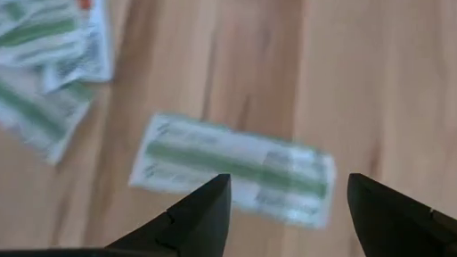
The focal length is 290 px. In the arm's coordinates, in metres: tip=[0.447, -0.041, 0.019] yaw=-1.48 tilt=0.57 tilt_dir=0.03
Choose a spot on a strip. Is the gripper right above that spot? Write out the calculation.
Strip: pixel (234, 167)
Going straight down, the gripper lands at: (287, 186)
Error right in the image ≈ -0.024 m
Error up in the image ≈ 0.008 m
Image right, in the arm's axes = (cos(yaw), sin(yaw)) = (cos(-1.48), sin(-1.48)) = (0.091, -0.996)
Image up, in the arm's axes = (-sin(yaw), cos(yaw)) = (0.996, 0.091)
Move = error right × image right + error up × image up = -0.024 × (0.091, -0.996) + 0.008 × (0.996, 0.091) = (0.006, 0.025) m
Target = tip + move = (0.447, -0.041) + (0.006, 0.025) = (0.453, -0.016) m
Distance to move = √(0.006² + 0.025²) = 0.026 m
Lined up (within 0.02 m)? 0.026 ≥ 0.02, so no
